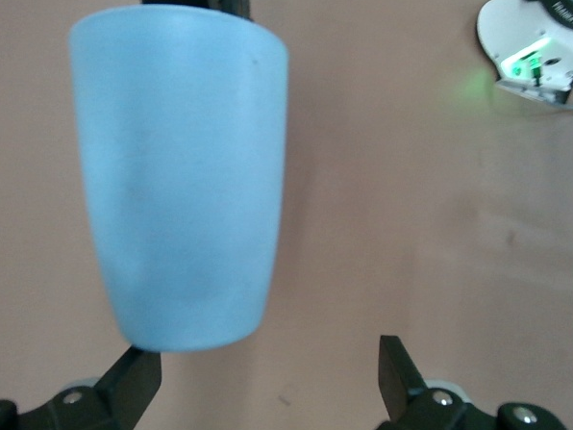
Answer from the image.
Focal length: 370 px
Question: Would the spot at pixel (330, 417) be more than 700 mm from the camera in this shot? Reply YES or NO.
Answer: NO

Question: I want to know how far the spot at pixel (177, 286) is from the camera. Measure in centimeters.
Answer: Approximately 12.2 cm

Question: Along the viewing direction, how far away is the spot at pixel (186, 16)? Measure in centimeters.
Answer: Approximately 10.8 cm

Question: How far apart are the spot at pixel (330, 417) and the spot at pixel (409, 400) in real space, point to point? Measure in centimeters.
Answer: Approximately 43.5 cm

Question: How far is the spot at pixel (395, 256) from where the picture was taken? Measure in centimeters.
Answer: Approximately 55.3 cm

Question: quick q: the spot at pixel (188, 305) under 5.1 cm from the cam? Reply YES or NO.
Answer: NO

